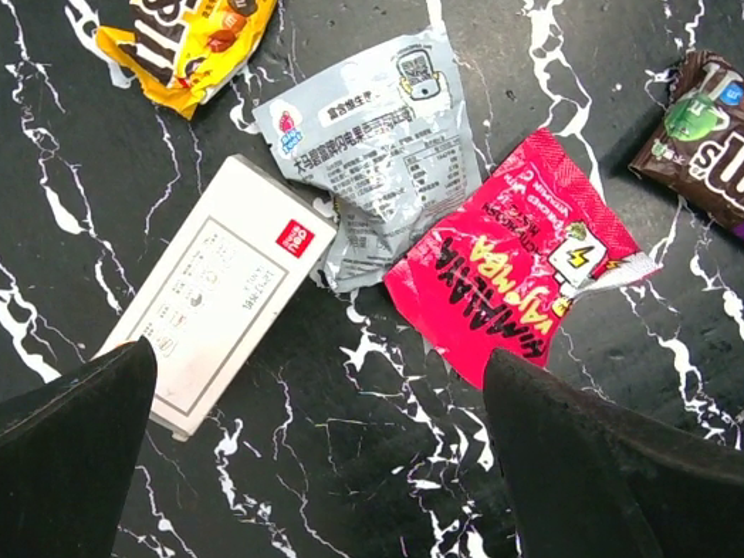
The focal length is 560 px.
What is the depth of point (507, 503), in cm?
28.1
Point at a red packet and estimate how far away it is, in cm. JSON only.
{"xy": [493, 280], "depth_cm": 24.8}
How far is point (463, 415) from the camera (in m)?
0.275
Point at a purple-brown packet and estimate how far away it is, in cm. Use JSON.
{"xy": [717, 151], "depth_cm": 23.4}
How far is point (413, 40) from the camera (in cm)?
23.3
